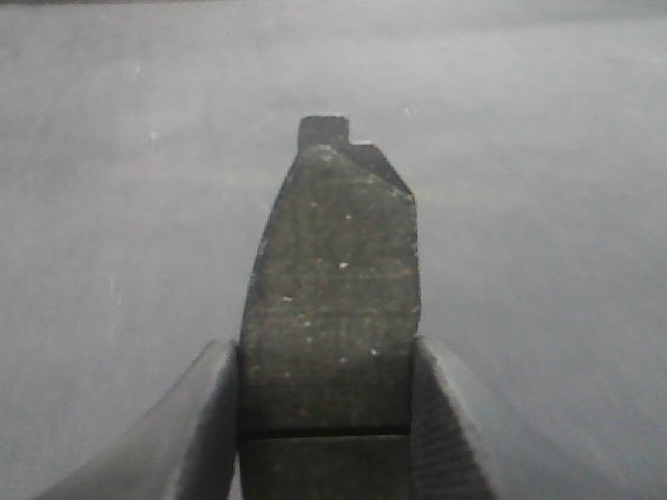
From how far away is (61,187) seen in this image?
1.876ft

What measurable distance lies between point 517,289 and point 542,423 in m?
0.118

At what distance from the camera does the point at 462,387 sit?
0.337ft

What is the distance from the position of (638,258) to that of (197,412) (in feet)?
1.643

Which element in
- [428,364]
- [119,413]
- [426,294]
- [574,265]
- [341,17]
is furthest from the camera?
[341,17]

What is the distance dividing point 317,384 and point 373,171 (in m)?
0.046

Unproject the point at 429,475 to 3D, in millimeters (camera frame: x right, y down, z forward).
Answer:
(16, 38, 107)

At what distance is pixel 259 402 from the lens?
0.125 metres

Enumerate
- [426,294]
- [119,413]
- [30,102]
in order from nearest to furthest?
[119,413]
[426,294]
[30,102]

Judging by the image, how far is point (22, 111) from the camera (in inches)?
26.67

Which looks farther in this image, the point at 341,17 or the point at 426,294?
the point at 341,17

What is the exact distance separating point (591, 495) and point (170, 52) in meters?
0.833

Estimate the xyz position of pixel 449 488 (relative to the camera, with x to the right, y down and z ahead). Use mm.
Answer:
(17, 35, 93)

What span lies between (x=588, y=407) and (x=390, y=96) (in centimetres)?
43.9

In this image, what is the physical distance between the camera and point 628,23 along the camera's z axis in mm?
938

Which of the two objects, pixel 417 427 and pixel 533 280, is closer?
pixel 417 427

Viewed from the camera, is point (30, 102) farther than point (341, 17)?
No

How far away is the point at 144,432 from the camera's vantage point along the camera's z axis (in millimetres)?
92

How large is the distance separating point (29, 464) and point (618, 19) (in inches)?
38.36

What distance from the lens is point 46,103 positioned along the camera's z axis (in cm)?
69.5

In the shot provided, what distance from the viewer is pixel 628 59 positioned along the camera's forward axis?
82.9cm

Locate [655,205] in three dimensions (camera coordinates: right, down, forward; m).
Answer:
(0.295, -0.041, 0.575)

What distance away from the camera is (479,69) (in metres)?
0.795
